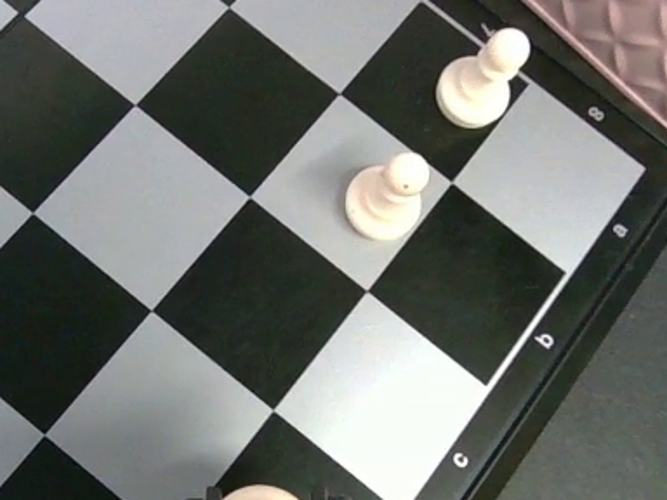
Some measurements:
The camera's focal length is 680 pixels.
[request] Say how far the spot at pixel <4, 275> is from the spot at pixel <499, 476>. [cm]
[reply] I get 10.8 cm.
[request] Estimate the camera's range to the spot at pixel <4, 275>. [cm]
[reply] About 12.9 cm from the camera.
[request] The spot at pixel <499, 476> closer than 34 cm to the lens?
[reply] yes
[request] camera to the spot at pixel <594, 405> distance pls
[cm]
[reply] Around 16.3 cm.
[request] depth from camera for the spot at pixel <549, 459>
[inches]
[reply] 6.2 in.
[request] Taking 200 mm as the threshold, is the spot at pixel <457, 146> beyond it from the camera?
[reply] no
